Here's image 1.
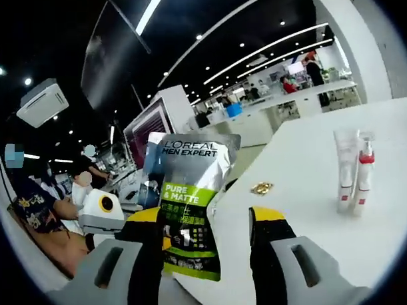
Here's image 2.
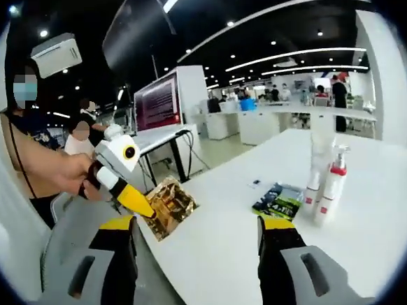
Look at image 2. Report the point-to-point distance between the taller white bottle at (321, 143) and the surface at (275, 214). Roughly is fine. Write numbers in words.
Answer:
Nineteen centimetres
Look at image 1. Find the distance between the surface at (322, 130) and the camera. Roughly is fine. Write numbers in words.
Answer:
Fifty-four centimetres
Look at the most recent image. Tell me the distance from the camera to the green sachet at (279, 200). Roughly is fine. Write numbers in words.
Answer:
Thirty-four centimetres
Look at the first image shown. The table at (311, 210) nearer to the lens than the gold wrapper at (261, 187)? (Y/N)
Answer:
Y
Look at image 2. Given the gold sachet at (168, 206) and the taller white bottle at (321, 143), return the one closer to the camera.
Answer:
The gold sachet
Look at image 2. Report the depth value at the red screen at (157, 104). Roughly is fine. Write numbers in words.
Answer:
Sixty-one centimetres
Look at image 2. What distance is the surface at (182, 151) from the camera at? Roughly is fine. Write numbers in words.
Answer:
Two hundred fourteen centimetres
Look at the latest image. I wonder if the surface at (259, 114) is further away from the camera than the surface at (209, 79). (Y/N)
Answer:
N
